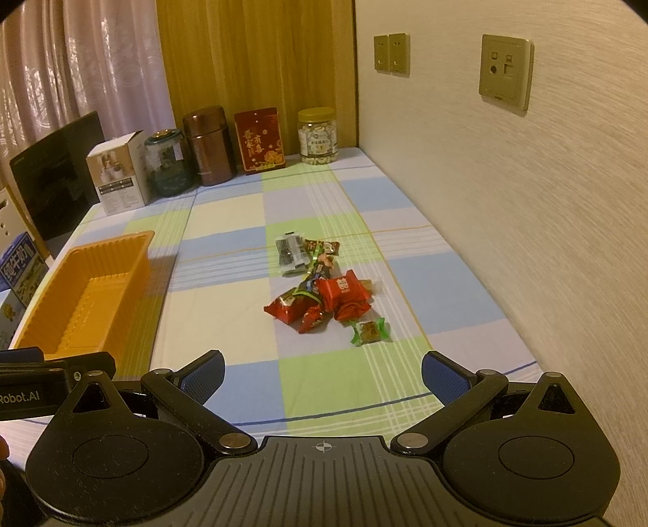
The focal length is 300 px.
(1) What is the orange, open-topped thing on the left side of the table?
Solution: A plastic tray or basket
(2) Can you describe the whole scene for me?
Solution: A table with a pastel checked cloth stands against a pale textured wall, with a small pile of shiny wrapped packets in the middle. An orange item sits on the left, and jars, boxes and a canister are lined up at the far end. Behind them are a wooden panel and a light curtain, and a black gripper is visible in the foreground.
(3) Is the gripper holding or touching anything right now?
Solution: No, its jaws are open and nothing is between them.
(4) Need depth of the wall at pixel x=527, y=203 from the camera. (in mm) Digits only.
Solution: 282
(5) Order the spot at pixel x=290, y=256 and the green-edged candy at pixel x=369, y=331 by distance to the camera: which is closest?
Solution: green-edged candy
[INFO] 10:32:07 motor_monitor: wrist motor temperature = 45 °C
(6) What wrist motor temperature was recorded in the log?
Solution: 45 °C
